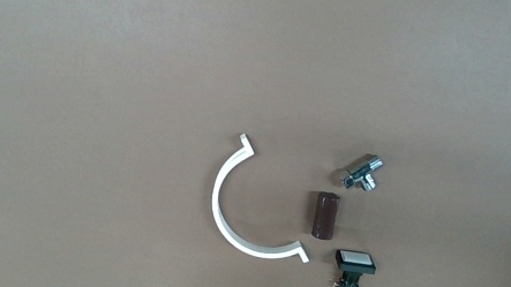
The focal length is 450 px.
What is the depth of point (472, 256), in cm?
64.2
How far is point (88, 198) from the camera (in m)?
0.643
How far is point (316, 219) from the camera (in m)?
0.618
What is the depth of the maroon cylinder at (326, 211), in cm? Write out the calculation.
Physical span ≈ 6.6 cm
Opposite edges: (322, 239), (329, 193)
Apparent span = √((329 - 322)² + (239 - 193)²) = 47 px
Depth = focal length × physical span / apparent span = 450 × 6.6 / 47 = 63.2 cm
